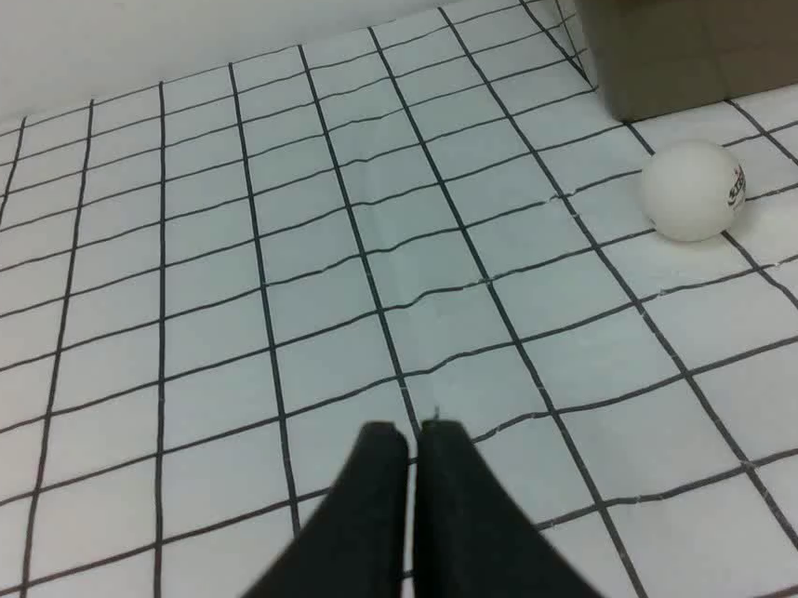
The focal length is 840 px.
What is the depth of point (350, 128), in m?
0.454
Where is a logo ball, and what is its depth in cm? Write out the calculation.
Position in the image: (692, 190)
Opposite edges: (684, 142), (703, 239)
Apparent size = sqrt((703 - 684)^2 + (239 - 142)^2) = 99 px
Actual size: about 3.9 cm
Distance from the camera = focal length * actual size / apparent size = 840 * 3.9 / 99 = 33.1 cm
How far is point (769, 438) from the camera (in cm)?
26.7
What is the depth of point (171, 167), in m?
0.458
